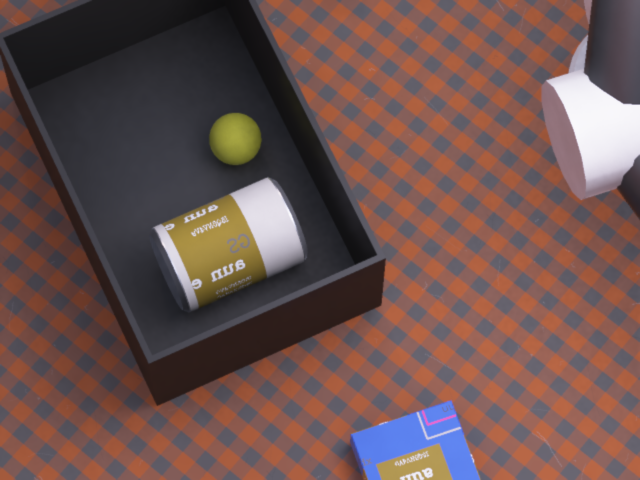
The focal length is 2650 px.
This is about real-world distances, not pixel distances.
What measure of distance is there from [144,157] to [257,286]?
14.7 centimetres

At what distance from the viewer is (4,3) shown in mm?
2239

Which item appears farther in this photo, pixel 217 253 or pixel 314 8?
pixel 314 8

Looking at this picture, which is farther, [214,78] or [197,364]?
[214,78]

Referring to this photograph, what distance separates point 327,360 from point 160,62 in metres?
0.295

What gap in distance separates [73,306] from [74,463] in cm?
13.1

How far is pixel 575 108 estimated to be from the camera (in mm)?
1932

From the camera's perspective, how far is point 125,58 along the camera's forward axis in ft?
7.284

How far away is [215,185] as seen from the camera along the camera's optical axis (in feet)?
7.163

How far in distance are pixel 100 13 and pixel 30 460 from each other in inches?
14.33

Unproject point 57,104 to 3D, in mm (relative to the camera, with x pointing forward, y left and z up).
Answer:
(2206, 219, 113)

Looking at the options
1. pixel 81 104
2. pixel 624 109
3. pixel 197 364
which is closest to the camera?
pixel 624 109

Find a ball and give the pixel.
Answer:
(235, 138)

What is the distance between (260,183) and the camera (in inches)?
83.46

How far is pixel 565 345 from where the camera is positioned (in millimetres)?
2143

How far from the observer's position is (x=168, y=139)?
2.196m

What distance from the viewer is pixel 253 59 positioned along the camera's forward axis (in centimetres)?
221.4

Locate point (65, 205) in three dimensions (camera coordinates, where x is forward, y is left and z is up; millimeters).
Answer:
(2153, 207, 28)
